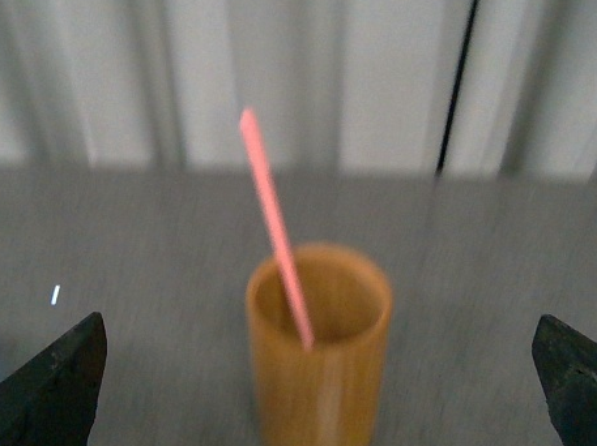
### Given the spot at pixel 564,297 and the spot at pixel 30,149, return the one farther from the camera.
spot at pixel 30,149

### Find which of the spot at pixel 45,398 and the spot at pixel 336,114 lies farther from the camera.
spot at pixel 336,114

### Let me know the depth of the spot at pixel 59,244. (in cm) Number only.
50.2

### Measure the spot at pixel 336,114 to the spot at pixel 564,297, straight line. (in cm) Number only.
32.3

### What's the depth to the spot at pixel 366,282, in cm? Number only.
30.8

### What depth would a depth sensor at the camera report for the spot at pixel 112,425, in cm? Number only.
35.7

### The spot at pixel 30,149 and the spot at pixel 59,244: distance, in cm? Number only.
21.5

